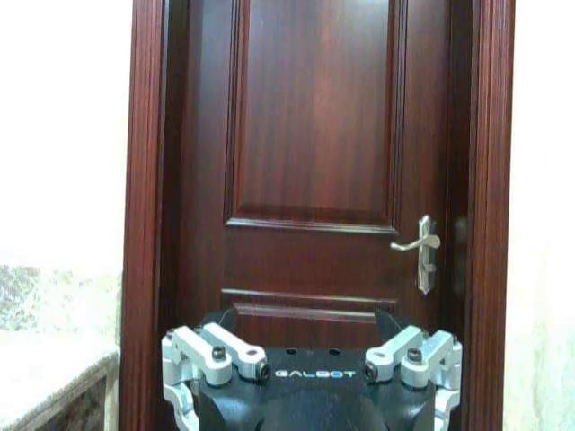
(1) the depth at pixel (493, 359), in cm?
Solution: 59.7 cm
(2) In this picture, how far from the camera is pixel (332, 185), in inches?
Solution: 28.5 in
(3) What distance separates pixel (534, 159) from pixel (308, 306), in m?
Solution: 0.552 m
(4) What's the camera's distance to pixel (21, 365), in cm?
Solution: 50.6 cm
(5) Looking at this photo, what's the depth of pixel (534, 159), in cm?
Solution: 62.1 cm
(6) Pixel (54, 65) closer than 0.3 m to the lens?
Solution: no
